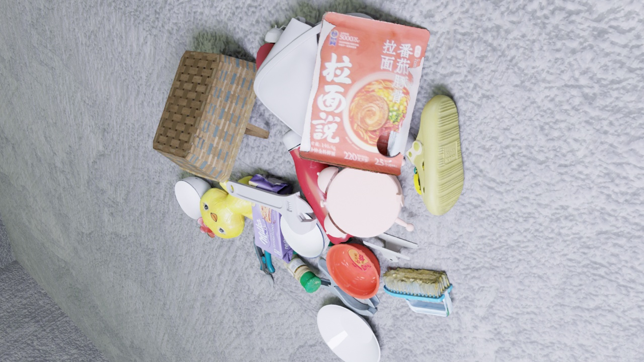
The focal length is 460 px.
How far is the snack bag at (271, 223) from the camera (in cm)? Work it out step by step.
Edge pixels: (270, 178), (272, 254)
True span across the view ~ 17.4 cm
Apparent span = sqrt((272 - 270)**2 + (254 - 178)**2) = 76 px
Depth = focal length * true span / apparent span = 460 * 17.4 / 76 = 105.3 cm
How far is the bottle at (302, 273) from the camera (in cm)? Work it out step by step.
Edge pixels: (290, 261), (317, 289)
True span across the view ~ 9.1 cm
Apparent span = sqrt((317 - 290)**2 + (289 - 261)**2) = 39 px
Depth = focal length * true span / apparent span = 460 * 9.1 / 39 = 107.3 cm
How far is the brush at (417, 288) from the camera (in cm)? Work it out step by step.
Edge pixels: (383, 281), (452, 288)
True span across the view ~ 13.3 cm
Apparent span = sqrt((452 - 383)**2 + (288 - 281)**2) = 69 px
Depth = focal length * true span / apparent span = 460 * 13.3 / 69 = 88.7 cm
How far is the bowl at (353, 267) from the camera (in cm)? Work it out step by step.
Edge pixels: (357, 243), (357, 298)
True span across the view ~ 11.4 cm
Apparent span = 298 - 243 = 55 px
Depth = focal length * true span / apparent span = 460 * 11.4 / 55 = 95.3 cm
